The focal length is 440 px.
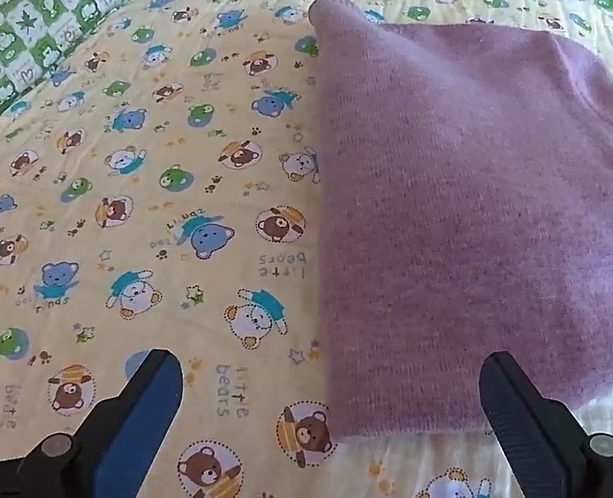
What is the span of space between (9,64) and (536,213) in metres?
0.52

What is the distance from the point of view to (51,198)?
30.7 centimetres

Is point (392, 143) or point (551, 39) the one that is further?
point (551, 39)

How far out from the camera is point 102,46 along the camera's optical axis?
1.380 feet

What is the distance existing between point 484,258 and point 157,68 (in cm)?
36.7

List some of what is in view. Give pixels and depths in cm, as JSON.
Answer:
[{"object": "bear-print bedspread", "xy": [71, 222], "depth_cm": 28.9}]

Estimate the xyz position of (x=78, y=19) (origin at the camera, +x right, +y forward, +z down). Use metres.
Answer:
(-0.282, 0.423, -0.274)

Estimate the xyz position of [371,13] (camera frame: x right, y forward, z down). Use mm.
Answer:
(62, 385, -234)

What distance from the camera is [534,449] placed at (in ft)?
0.26

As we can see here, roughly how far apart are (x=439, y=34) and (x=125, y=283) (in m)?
0.30

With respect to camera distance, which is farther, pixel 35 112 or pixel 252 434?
pixel 35 112

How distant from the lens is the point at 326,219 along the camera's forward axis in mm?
217

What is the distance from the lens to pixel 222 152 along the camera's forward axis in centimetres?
32.0

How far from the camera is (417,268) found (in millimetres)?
188

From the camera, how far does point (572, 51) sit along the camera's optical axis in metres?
0.27

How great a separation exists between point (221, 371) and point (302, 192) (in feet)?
0.43

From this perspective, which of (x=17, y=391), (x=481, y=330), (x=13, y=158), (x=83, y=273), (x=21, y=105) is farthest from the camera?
(x=21, y=105)

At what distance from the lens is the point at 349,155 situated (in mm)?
221
